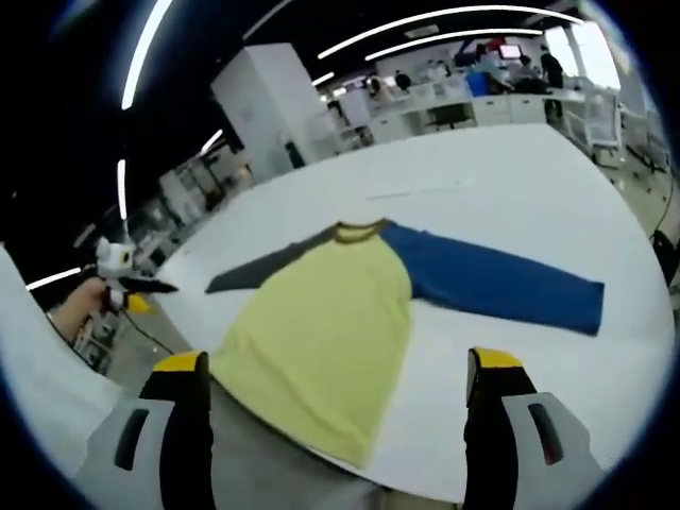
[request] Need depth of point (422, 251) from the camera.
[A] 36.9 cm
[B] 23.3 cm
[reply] A
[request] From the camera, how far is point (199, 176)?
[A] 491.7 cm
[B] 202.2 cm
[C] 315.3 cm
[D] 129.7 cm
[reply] A
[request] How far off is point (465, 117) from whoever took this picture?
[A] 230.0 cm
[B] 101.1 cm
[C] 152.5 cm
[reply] A
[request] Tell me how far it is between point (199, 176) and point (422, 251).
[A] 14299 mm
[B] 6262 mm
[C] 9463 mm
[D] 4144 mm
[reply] B
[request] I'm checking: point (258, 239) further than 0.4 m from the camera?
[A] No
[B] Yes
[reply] B
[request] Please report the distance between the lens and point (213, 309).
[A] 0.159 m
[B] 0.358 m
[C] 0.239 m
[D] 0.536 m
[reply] D
